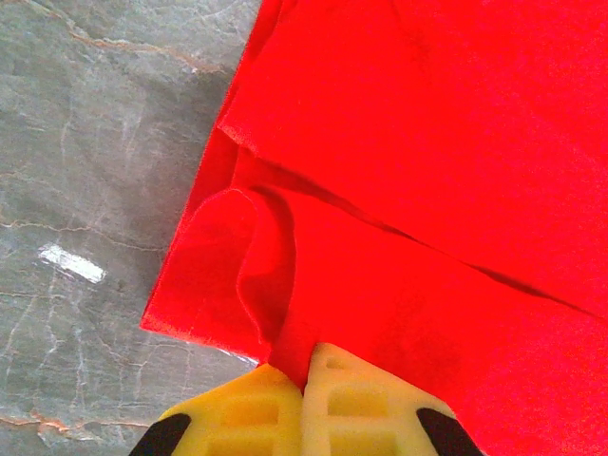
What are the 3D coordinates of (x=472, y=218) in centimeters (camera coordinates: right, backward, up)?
(5.6, -12.0, 0.4)

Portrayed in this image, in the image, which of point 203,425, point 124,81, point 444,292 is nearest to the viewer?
point 203,425

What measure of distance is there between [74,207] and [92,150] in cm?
1.8

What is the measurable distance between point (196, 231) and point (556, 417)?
15.5 cm

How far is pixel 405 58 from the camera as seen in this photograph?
0.352ft

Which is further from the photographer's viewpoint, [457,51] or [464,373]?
[464,373]

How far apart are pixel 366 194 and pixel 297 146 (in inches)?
0.99

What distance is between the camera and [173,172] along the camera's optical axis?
11.4cm

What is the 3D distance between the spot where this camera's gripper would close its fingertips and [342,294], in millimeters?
27

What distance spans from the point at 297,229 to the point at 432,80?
0.06 meters

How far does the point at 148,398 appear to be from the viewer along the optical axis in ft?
0.44

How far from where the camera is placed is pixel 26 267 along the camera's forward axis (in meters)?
0.11

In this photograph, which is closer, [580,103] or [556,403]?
[580,103]

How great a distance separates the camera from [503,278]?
13.1 centimetres

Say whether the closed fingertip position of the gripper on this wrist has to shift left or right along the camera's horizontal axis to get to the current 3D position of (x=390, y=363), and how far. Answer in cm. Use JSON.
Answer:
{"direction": "right", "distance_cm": 3.0}

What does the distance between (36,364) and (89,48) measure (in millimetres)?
100

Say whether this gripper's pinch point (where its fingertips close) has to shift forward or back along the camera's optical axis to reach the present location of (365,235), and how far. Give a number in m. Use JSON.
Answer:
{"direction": "forward", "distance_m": 0.022}

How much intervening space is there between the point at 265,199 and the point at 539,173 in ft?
0.29

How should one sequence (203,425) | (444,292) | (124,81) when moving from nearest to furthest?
(203,425), (124,81), (444,292)

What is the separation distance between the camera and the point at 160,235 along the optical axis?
118mm

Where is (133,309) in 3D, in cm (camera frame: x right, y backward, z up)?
(-5.5, -12.3, -2.7)

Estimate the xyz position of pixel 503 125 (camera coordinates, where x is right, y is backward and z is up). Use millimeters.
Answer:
(64, -115, 32)

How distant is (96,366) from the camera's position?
12.6 cm

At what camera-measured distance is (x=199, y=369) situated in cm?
13.5

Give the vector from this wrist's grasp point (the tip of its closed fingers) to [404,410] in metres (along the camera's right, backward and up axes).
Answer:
(0.017, 0.031, 0.004)

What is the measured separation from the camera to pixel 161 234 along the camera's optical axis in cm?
11.8

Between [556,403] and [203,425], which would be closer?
[203,425]
